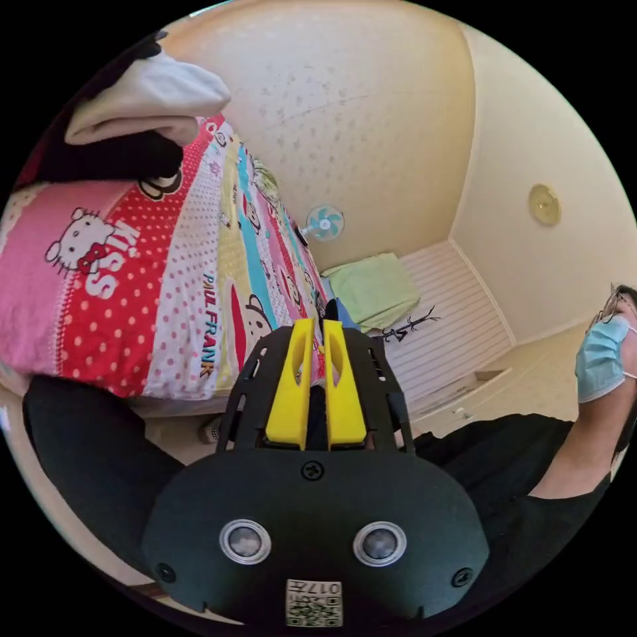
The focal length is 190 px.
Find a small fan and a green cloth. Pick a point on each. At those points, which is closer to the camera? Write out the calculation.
Small fan: at (324, 222), depth ≈ 167.3 cm
Green cloth: at (377, 292), depth ≈ 252.5 cm
Depths: 167.3 < 252.5
Closer: small fan
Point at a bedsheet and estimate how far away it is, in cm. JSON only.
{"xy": [164, 288], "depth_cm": 20.2}
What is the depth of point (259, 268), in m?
0.577
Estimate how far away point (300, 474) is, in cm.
4.5
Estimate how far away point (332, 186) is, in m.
1.577
